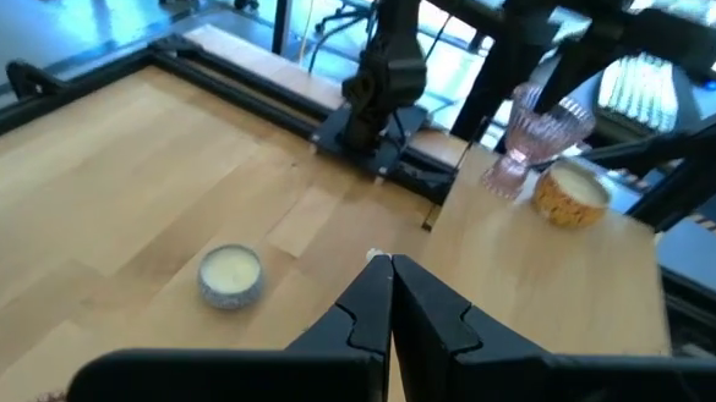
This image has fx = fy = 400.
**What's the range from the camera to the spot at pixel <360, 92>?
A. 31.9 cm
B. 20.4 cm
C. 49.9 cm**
C

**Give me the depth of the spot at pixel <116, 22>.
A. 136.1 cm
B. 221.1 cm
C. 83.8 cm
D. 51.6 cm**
B

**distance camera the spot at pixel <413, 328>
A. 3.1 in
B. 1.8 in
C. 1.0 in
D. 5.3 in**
A

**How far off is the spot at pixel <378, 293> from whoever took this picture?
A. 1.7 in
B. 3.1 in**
B

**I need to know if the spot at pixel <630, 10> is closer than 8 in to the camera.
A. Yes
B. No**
B

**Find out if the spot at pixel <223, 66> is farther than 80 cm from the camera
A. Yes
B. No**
B

